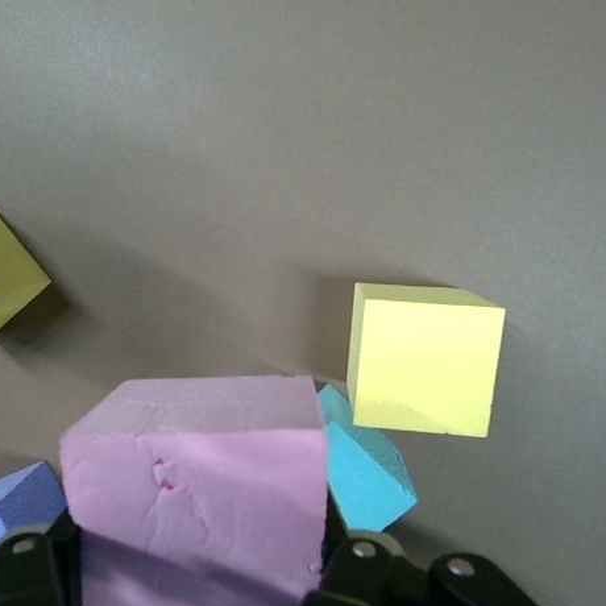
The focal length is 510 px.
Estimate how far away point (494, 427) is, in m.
0.29
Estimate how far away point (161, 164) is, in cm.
29.2
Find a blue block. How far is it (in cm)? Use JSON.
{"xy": [370, 481], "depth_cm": 24.7}
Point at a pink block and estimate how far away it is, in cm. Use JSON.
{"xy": [194, 477], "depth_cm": 11.5}
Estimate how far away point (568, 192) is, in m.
0.26
